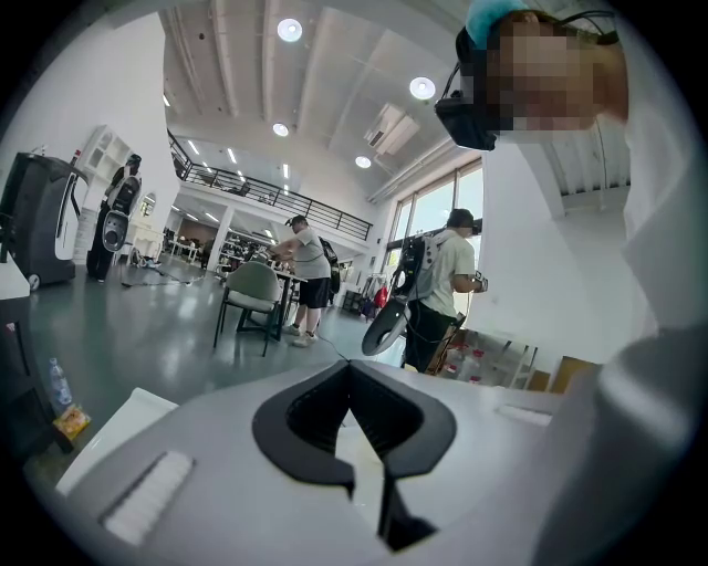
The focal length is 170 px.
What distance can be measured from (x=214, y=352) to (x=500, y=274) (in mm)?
3602

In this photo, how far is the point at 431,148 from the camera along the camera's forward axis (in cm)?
359.2

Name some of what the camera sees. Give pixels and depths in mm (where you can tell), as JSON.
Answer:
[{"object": "glossy floor", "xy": [132, 333]}, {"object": "chair", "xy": [252, 290], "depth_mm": 1192}, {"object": "railed mezzanine", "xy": [250, 189], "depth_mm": 5818}]

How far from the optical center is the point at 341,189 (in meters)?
6.707

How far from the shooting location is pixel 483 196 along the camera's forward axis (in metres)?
2.490

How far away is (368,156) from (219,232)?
20.647 ft

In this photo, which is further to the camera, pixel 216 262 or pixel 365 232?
pixel 365 232

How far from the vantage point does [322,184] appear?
6465 millimetres

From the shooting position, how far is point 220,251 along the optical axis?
5.178m

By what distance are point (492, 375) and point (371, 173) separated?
767.1 centimetres

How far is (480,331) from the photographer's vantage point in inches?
82.05

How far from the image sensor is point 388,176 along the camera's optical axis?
6267mm

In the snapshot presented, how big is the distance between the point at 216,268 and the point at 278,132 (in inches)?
202.41

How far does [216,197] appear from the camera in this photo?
4.883 m

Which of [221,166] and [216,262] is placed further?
[221,166]

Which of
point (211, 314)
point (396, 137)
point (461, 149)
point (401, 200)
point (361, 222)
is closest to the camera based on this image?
point (211, 314)

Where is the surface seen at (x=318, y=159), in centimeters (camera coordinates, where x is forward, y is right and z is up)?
(621.2, -131.9, 517.8)

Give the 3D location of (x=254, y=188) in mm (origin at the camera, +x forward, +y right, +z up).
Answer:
(5952, -3928, 3842)
